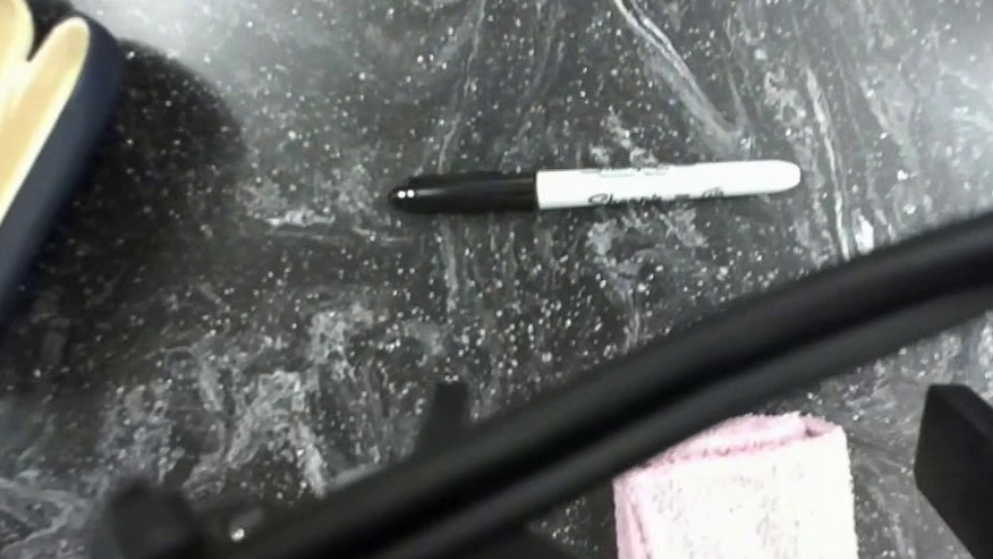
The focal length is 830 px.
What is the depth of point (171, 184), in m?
0.300
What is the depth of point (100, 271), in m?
0.304
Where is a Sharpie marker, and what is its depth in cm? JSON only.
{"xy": [476, 192], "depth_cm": 28.5}
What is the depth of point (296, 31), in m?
0.293
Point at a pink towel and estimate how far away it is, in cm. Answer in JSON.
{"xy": [733, 509], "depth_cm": 27.0}
